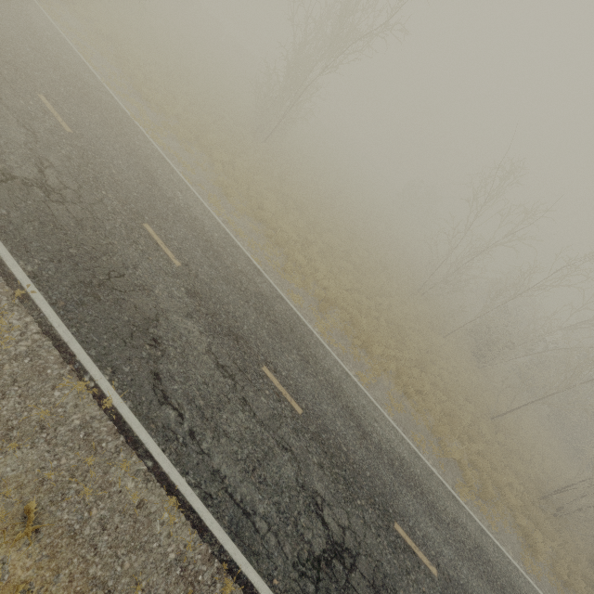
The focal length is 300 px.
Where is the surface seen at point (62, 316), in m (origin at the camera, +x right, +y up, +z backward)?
(-4.99, -0.42, -6.32)

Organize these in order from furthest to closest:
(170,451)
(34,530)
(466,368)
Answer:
(466,368), (170,451), (34,530)

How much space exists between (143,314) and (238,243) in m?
5.82

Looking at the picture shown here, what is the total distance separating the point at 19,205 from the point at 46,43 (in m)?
10.2

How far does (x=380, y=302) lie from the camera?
18.9m

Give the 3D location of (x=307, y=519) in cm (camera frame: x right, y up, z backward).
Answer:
(25, -524, -700)

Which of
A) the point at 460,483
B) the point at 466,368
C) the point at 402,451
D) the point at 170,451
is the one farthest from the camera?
the point at 466,368

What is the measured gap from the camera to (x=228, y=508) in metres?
6.12

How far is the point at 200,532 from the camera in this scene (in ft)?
18.6

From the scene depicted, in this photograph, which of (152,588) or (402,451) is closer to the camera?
(152,588)

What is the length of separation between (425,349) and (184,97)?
22.1 metres

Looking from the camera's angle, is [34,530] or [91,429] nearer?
[34,530]

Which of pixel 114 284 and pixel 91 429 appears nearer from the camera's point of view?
pixel 91 429

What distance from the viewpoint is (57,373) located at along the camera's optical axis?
18.9 feet

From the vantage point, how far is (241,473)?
6680 mm

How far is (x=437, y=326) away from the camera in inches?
893

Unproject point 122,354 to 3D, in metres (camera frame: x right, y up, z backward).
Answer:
(-3.88, -1.27, -6.62)

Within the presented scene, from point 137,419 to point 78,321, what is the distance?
8.24 feet

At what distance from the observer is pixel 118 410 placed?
234 inches

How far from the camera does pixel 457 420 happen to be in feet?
52.5
